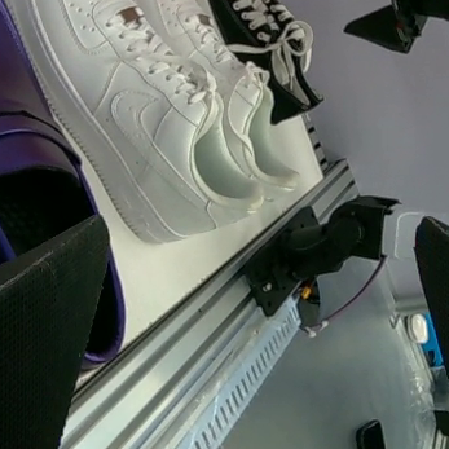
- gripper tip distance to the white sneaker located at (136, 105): 11.1 in.
